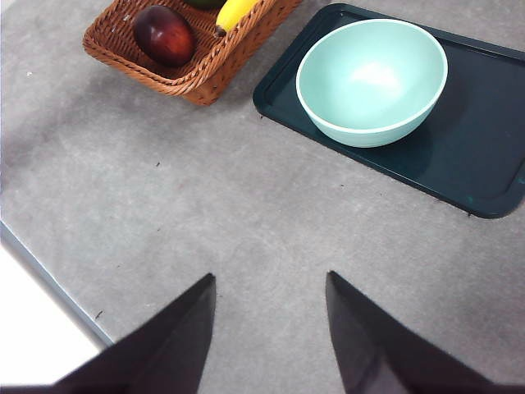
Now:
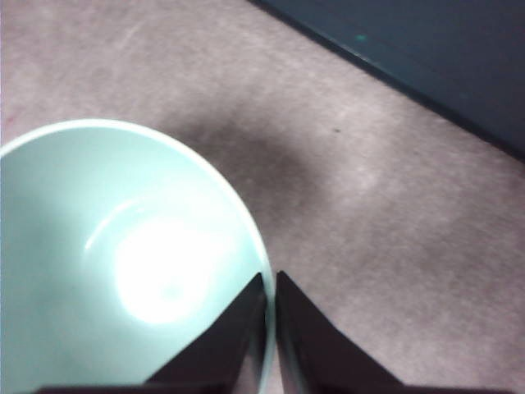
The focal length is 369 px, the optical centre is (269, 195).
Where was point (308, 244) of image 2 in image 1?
[327, 238]
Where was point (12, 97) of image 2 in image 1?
[184, 175]
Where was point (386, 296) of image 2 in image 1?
[368, 262]
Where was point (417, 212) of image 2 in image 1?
[382, 221]
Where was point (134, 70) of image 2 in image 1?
[244, 162]
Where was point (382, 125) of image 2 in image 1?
[363, 182]
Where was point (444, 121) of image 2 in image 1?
[393, 180]
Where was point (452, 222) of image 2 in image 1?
[400, 225]
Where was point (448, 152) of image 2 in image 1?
[396, 193]
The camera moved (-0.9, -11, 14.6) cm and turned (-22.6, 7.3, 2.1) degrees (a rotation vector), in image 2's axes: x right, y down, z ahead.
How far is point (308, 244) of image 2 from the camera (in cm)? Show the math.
Same point in image 1: (327, 238)
Lens distortion: small
Without the rotation = (327, 238) rotated by (22.6, -7.3, -2.1) degrees = (279, 88)
Parallax in y = 88 − 244 = -156 px
Pixels from centre = 88 − 195 = -107 px
Depth = (focal length × move down − pixels from centre × move ahead) / parallax = (369 × (-11) − (-107) × 14.6) / (-156) = (-4059 − (-1562.2)) / (-156) = -2496.8 / (-156) = 16.0 cm
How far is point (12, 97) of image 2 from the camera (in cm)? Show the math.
Same point in image 1: (184, 175)
Lens distortion: small
Without the rotation = (184, 175) rotated by (22.6, -7.3, -2.1) degrees = (116, 18)
Parallax in x = 116 − 12 = 104 px
Pixels from centre = 116 − 269 = -153 px
Depth = (focal length × move right − pixels from centre × move ahead) / parallax = (369 × (-0.9) − (-153) × 14.6) / 104 = (-332.1 − (-2233.8)) / 104 = 1901.7 / 104 = 18.3 cm
